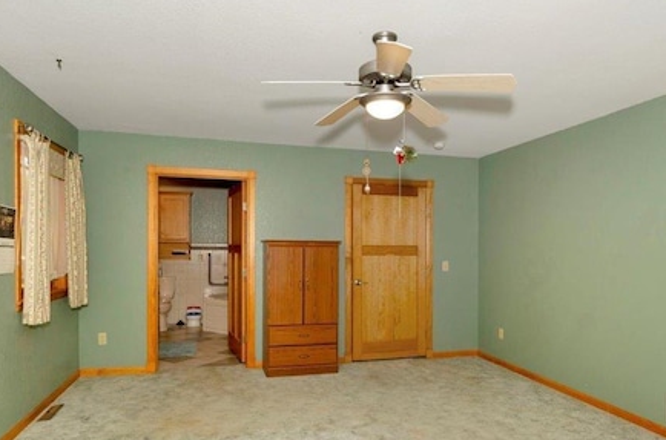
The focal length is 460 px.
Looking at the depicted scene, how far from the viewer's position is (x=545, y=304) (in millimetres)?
4585

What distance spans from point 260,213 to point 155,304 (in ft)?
4.86

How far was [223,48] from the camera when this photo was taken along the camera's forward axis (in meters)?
2.74

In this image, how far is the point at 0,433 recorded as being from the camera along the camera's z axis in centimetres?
291

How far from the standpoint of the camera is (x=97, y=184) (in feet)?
15.5

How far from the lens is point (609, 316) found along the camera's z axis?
12.6ft

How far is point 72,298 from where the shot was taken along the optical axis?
161 inches

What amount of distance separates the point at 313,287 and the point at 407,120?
1.97 m

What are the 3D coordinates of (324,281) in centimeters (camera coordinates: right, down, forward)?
(-9, 68, 493)

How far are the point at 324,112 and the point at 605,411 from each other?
3.46m

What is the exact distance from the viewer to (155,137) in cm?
491

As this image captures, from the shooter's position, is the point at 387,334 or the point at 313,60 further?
the point at 387,334

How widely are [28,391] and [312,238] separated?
3031 millimetres

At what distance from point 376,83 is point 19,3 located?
1.78 m

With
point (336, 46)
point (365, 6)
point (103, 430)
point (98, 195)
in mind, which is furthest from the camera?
point (98, 195)

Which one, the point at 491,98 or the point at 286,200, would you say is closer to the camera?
the point at 491,98

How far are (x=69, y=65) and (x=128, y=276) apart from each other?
7.78ft

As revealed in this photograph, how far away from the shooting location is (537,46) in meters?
2.69

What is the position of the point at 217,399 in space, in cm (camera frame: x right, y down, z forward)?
(-103, 160, 397)

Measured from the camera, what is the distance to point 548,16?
2.35 meters

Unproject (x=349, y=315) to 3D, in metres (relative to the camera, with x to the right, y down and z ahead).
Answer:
(0.19, 1.13, 5.32)

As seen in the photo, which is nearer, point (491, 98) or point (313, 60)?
point (313, 60)

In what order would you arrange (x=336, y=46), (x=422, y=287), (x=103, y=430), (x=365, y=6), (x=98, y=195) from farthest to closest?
(x=422, y=287) → (x=98, y=195) → (x=103, y=430) → (x=336, y=46) → (x=365, y=6)
